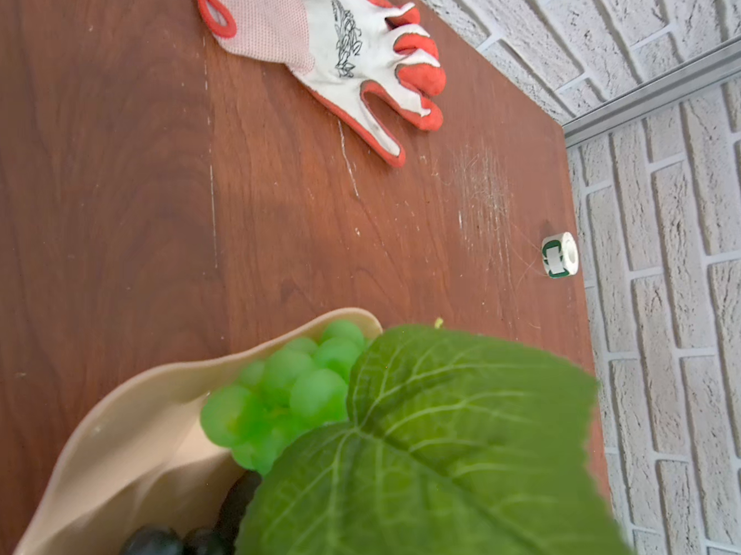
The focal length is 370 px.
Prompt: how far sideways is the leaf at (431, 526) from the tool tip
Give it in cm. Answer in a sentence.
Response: The TCP must translate sideways to align with the leaf at (431, 526), by 0.8 cm to the right.

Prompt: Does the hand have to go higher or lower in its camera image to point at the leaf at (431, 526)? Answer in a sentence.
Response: As shown by the wrist cam, the gripper reaches the leaf at (431, 526) in aim by moving up.

